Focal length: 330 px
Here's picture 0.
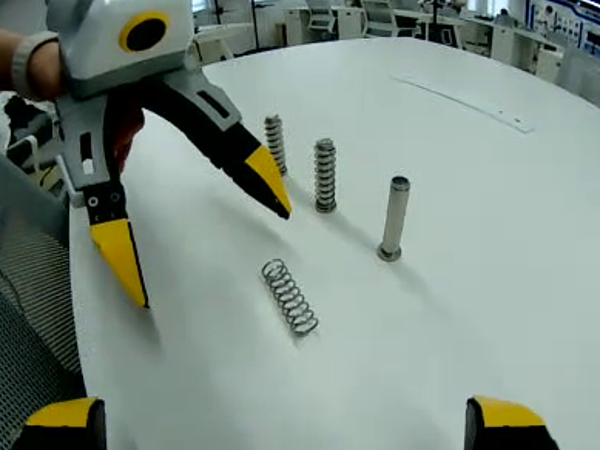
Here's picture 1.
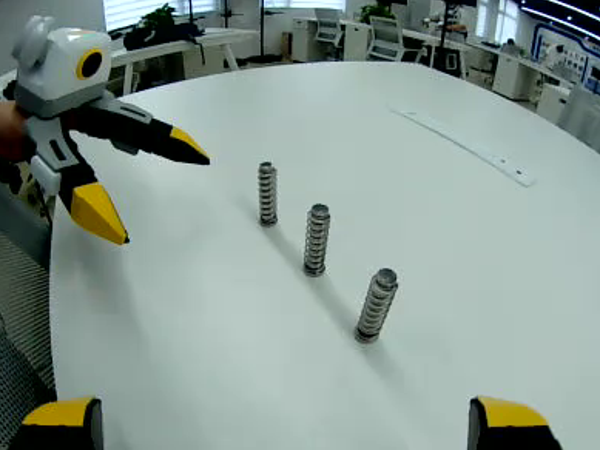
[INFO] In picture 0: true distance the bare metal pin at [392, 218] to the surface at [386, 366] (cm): 9
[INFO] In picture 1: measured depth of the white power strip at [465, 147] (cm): 48
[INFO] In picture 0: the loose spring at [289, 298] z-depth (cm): 19
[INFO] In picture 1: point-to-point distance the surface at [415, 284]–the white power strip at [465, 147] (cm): 34
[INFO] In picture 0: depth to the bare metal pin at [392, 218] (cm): 20
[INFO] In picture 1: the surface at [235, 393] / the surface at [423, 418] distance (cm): 12
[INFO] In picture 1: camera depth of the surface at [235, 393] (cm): 17
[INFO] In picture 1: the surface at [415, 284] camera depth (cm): 25
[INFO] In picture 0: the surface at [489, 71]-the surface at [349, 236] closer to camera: surface at [349, 236]
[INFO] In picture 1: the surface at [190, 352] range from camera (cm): 19
